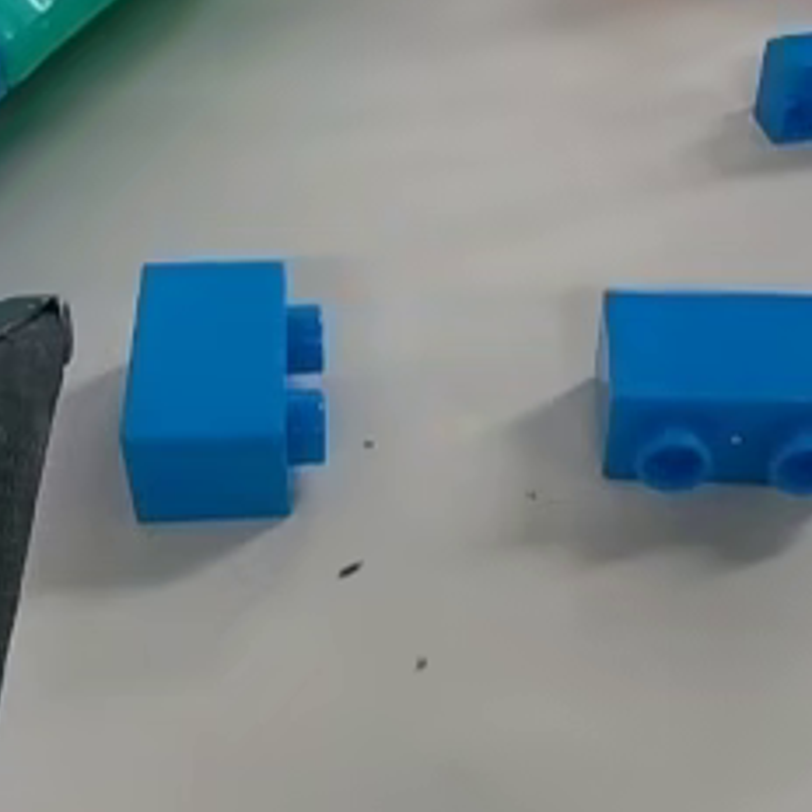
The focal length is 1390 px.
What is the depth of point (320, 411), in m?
0.168
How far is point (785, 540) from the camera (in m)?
0.166
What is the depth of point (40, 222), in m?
0.210
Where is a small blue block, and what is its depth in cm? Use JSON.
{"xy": [218, 435], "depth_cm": 15.8}
